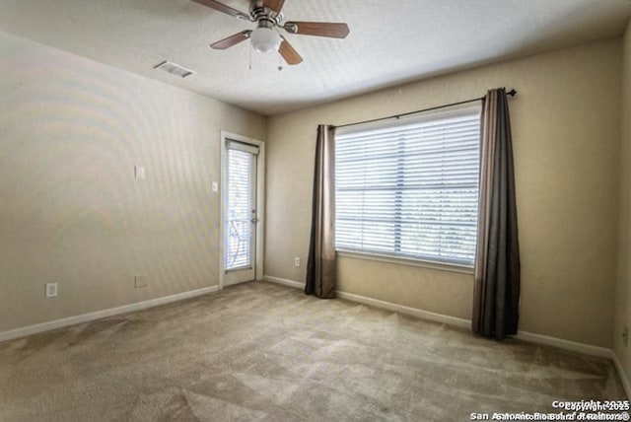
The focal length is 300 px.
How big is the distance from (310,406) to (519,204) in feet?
8.26

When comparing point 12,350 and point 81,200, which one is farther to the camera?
point 81,200

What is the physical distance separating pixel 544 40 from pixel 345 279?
3.17m

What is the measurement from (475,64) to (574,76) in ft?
2.64

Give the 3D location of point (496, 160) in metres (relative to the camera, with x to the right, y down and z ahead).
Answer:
(1.69, -0.47, 2.82)

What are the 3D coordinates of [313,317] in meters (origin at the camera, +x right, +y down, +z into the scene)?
(-0.03, 1.17, 3.31)

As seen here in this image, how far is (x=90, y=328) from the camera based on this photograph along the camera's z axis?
2.88 m

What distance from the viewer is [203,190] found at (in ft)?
13.4

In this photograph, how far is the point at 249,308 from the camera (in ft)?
11.7

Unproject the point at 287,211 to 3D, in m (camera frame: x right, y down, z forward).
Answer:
(-0.44, 0.01, 4.69)

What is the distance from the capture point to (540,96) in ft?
9.02

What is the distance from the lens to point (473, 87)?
121 inches

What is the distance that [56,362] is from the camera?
227 cm

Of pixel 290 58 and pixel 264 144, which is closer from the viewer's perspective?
pixel 290 58

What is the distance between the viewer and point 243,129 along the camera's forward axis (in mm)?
4590

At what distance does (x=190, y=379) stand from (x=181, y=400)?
24cm

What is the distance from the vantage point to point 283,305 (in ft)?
12.1

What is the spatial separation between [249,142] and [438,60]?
112 inches

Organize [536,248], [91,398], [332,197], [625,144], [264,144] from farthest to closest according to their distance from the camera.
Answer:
1. [264,144]
2. [332,197]
3. [536,248]
4. [625,144]
5. [91,398]

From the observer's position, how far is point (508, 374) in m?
2.22

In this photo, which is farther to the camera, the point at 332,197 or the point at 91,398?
the point at 332,197

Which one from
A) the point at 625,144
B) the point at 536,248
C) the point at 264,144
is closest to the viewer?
the point at 625,144

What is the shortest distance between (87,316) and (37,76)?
7.64ft
